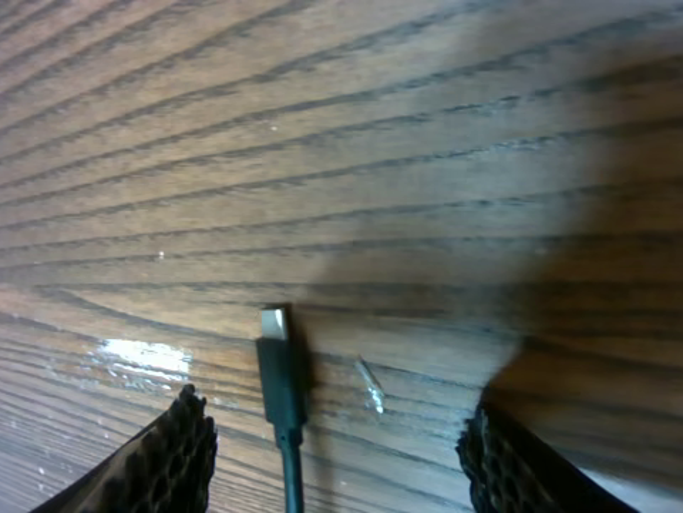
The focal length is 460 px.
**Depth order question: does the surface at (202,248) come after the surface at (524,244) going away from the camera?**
yes

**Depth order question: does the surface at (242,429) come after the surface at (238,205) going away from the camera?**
yes

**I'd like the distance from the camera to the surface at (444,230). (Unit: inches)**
The surface at (444,230) is at a depth of 3.5 inches.

